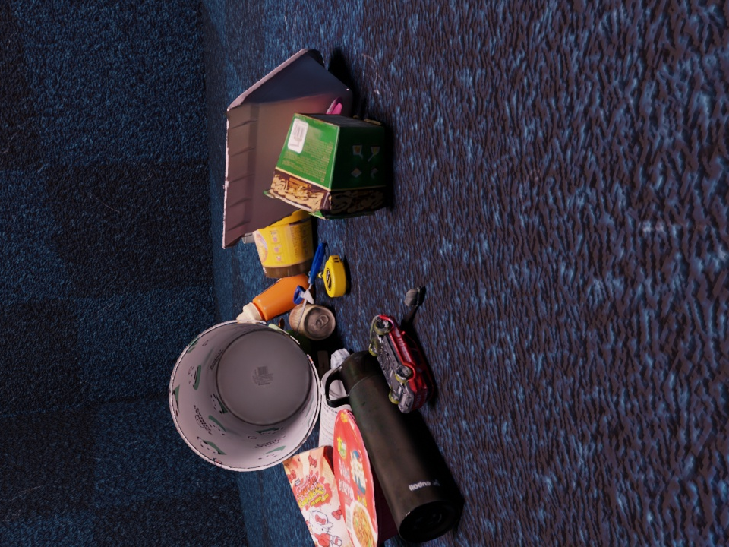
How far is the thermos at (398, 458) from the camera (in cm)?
80.7
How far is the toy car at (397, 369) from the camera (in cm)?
79.0
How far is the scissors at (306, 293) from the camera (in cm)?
114.6
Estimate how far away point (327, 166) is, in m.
0.78
